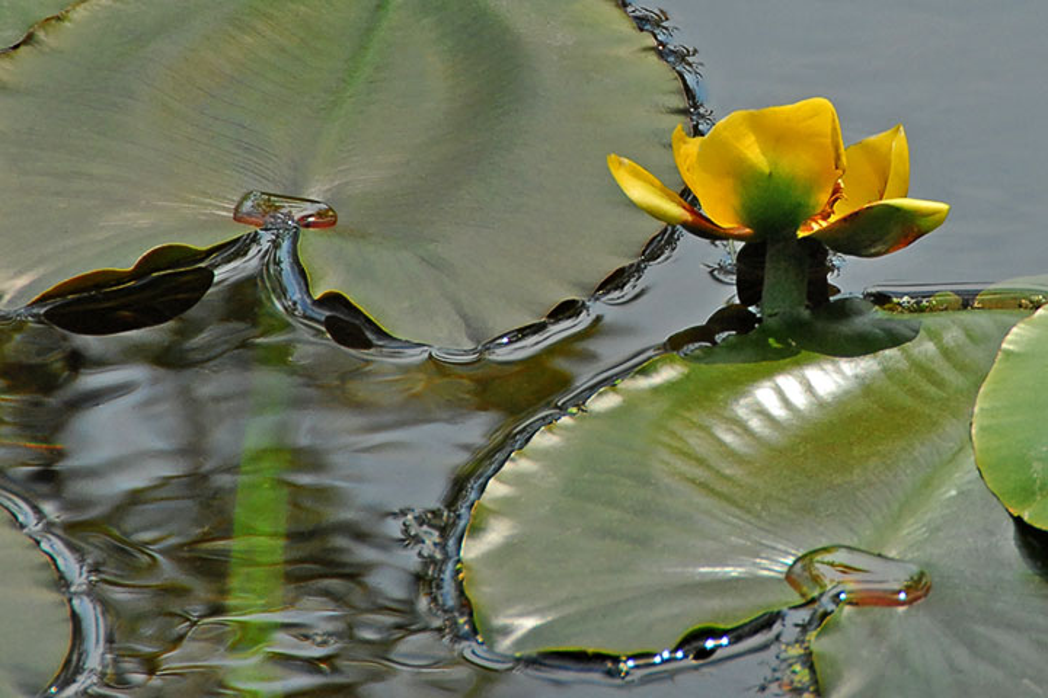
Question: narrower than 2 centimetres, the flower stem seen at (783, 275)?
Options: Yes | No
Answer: Yes

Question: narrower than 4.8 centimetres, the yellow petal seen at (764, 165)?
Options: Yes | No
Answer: Yes

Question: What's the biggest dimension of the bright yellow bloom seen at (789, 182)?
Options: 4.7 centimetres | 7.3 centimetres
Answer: 7.3 centimetres

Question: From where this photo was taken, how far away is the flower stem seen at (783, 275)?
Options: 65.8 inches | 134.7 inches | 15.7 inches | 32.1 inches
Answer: 15.7 inches

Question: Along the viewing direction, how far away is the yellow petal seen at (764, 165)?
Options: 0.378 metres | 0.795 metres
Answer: 0.378 metres

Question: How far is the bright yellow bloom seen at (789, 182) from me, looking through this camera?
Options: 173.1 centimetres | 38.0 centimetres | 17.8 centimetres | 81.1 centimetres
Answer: 38.0 centimetres

